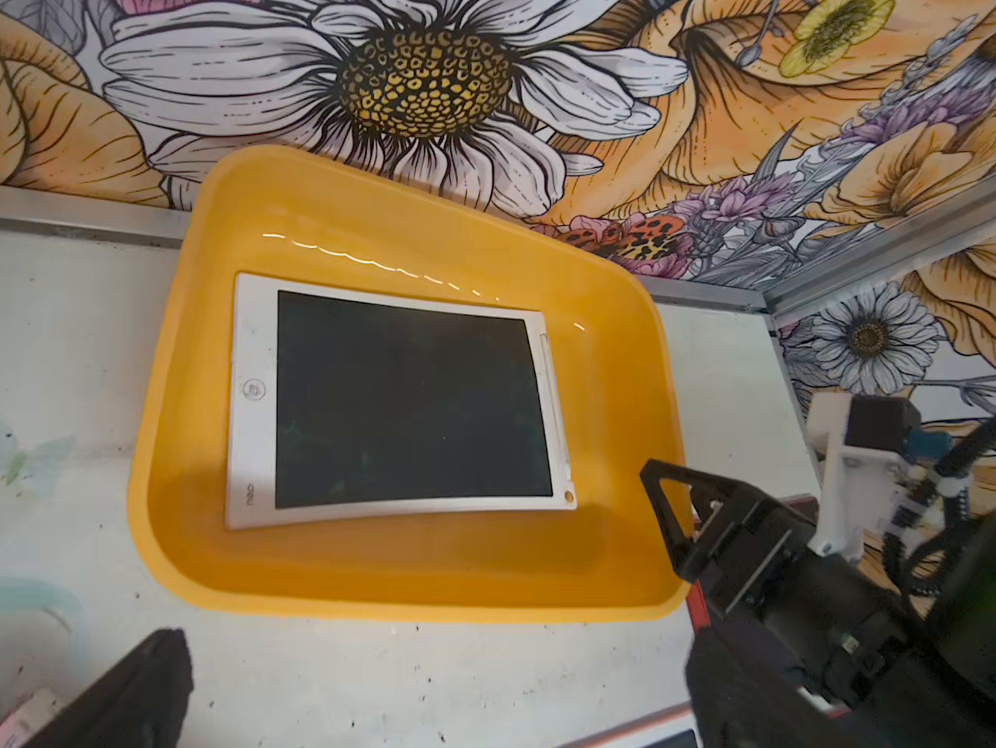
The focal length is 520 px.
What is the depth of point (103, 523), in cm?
27.8
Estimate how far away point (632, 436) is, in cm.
41.5
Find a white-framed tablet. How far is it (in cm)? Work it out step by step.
Position in the image: (396, 409)
Endpoints: (230, 401), (555, 383)
Apparent span = sqrt((555 - 230)^2 + (401 - 383)^2) = 325 px
Real span ≈ 24.5 cm
Distance = focal length * real span / apparent span = 520 * 24.5 / 325 = 39.2 cm
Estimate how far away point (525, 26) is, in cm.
28.7
